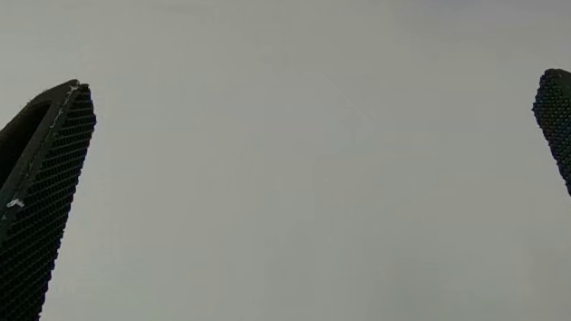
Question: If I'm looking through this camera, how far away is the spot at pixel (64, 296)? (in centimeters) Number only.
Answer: 24.5

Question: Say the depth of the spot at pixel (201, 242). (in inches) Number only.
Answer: 10.6

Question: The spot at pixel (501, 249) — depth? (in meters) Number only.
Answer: 0.273

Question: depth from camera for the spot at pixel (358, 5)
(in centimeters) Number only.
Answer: 43.8

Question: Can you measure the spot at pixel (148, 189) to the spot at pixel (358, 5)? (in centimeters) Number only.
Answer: 23.1

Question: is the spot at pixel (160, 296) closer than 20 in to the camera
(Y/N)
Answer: Y

